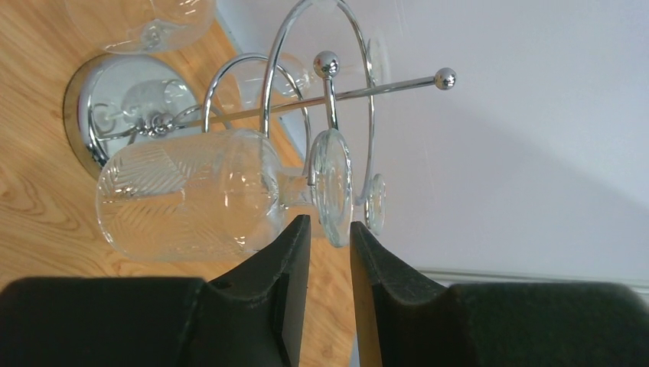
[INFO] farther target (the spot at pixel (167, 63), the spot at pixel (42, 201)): spot at pixel (167, 63)
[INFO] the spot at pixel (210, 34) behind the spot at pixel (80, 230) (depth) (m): 0.15
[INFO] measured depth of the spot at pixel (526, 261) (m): 0.82
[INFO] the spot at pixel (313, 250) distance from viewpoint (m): 0.69
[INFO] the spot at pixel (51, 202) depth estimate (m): 0.27
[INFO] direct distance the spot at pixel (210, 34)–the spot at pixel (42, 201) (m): 0.29
